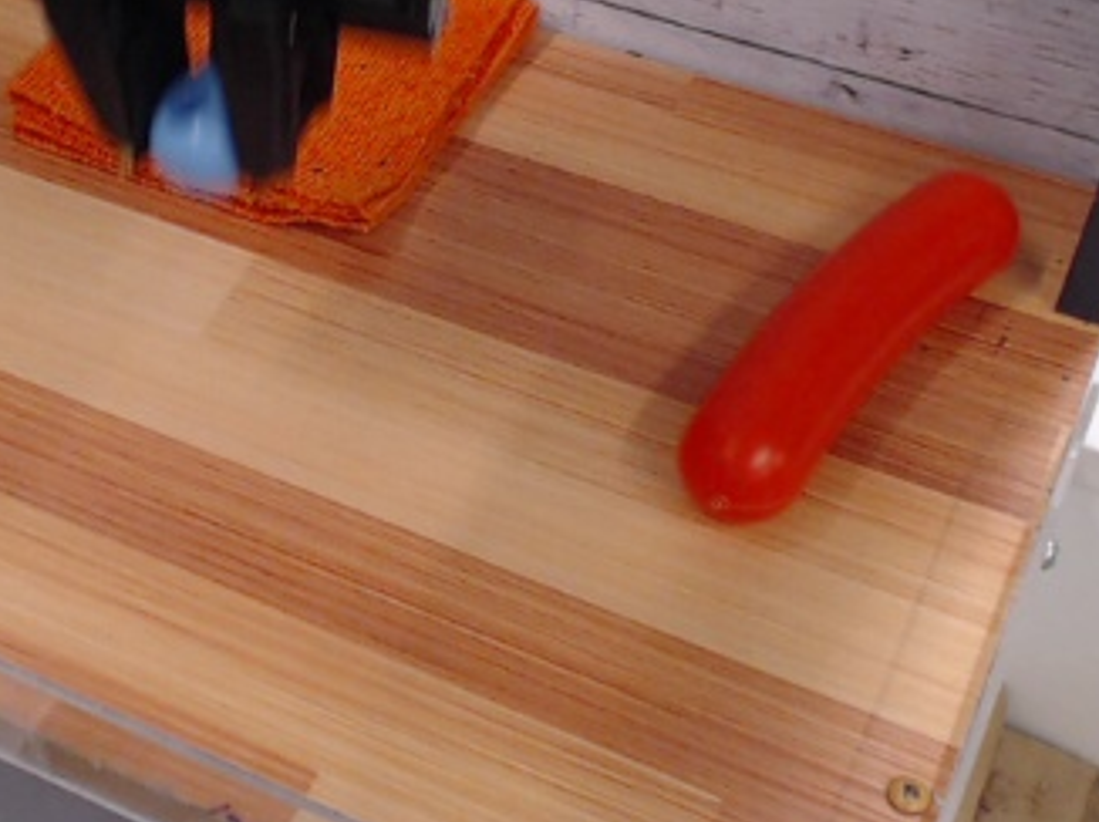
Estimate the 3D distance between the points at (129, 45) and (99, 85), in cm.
1.0
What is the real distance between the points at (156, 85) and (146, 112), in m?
0.006
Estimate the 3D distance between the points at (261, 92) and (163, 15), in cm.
4.1
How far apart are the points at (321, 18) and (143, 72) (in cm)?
5.0
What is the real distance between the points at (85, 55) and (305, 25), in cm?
5.0
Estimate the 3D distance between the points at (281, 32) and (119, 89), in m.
0.05
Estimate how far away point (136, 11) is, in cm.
41.0
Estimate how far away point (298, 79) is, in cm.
38.5
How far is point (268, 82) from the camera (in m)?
0.39
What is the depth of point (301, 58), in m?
0.38
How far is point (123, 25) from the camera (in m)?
0.40
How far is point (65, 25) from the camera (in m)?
0.40
